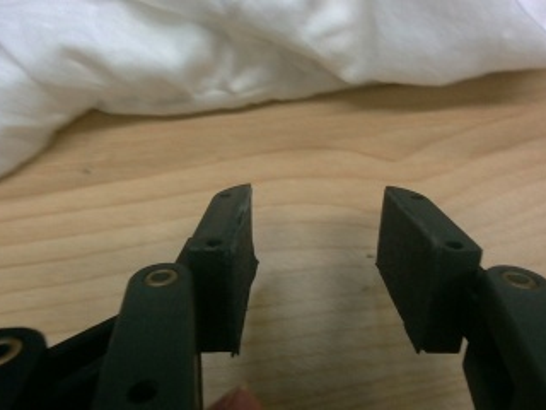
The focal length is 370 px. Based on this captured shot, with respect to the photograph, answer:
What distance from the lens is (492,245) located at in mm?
122

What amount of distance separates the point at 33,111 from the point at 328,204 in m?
0.12

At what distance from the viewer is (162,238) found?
0.13 meters

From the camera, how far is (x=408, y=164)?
142 mm

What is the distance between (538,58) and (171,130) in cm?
15.0

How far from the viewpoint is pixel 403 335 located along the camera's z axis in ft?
0.36

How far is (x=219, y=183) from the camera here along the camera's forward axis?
0.474 feet

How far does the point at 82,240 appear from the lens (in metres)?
0.14

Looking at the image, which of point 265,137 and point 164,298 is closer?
point 164,298

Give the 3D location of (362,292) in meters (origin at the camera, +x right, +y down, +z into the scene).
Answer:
(0.028, 0.028, 0.117)

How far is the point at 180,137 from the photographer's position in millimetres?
159

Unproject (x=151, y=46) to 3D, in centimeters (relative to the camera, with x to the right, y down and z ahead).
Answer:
(-4.6, -6.0, 14.2)

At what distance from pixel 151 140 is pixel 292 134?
60 mm

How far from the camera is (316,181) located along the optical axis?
5.57 inches

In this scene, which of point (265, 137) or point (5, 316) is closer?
point (5, 316)

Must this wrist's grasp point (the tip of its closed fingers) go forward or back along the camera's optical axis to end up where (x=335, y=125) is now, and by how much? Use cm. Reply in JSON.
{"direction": "forward", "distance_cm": 4.3}

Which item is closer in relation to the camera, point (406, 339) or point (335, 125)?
point (406, 339)

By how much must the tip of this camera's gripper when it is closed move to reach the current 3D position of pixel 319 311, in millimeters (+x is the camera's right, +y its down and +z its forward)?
(2, 26, 2)

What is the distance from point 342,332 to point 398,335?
0.055 ft

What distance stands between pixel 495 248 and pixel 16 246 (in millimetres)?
168

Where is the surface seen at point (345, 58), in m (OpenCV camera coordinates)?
(0.028, -0.055, 0.140)

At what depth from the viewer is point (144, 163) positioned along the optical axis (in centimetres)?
15.3

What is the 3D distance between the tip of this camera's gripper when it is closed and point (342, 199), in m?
0.03

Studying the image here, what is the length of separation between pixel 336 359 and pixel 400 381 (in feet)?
0.06

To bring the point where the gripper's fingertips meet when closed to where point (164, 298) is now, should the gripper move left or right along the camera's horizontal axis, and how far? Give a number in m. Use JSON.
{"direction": "left", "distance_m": 0.032}

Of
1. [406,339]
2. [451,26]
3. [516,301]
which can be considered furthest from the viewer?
[451,26]

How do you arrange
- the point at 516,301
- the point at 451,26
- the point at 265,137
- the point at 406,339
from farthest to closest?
the point at 265,137
the point at 451,26
the point at 406,339
the point at 516,301
